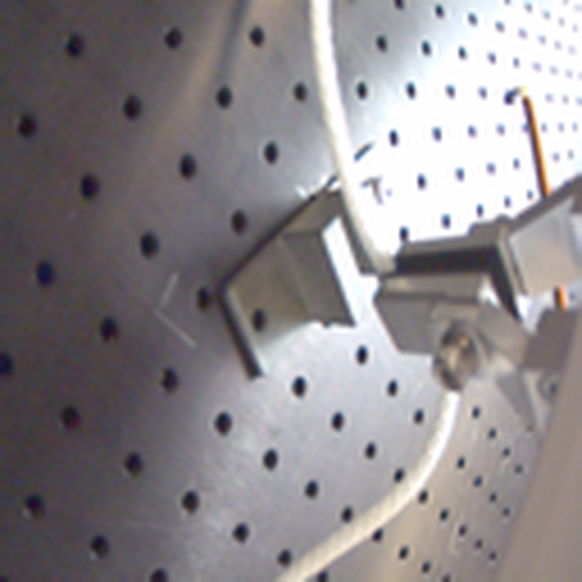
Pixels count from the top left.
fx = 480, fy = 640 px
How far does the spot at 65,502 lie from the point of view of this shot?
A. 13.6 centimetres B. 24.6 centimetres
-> A
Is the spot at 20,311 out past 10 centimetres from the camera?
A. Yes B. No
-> A
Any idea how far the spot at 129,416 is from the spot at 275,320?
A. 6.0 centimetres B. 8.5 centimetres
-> A
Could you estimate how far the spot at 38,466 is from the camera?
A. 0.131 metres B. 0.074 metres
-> A
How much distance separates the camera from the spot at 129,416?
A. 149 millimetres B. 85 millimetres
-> A
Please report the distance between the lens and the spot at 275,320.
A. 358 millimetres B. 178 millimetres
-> B
